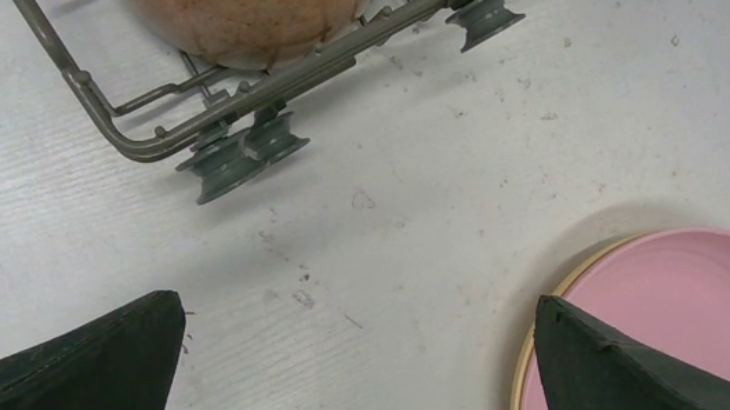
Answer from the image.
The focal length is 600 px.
If the robot was trying to centre the top pink plate at (692, 289), did its aim overshoot to the left?
yes

Suppose the picture is shown in a mirror. Does the top pink plate at (692, 289) then appear on the right?
no

